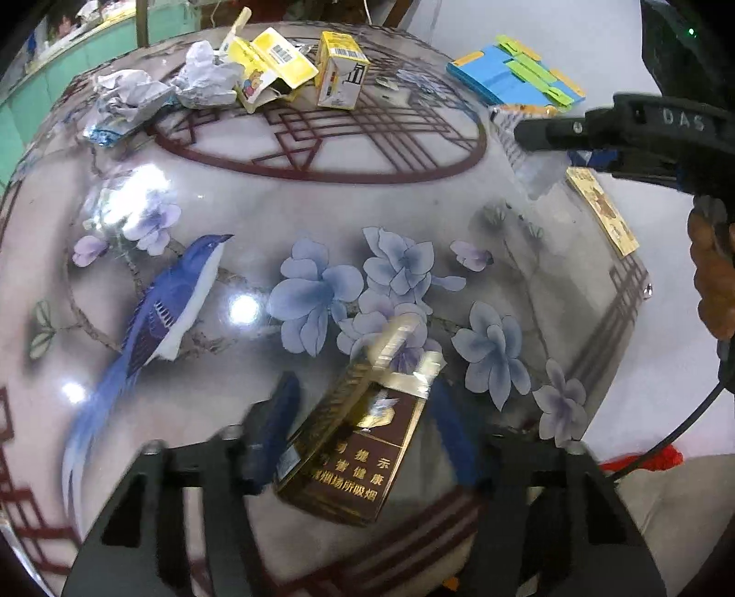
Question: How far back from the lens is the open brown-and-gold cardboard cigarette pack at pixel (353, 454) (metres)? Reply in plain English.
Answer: Roughly 0.102m from the viewpoint.

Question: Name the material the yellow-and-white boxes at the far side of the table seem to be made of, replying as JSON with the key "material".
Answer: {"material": "cardboard"}

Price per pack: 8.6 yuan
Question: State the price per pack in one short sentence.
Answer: The price per pack is 8.6 yuan.

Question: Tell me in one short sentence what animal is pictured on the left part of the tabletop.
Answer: A blue bird with a white belly and a long tail is pictured there.

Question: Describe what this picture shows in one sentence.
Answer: A gripper's jaws are around an open brown-and-gold cigarette pack over a glossy decorated table, with crumpled wrappers, yellow boxes and other small items toward the far side.

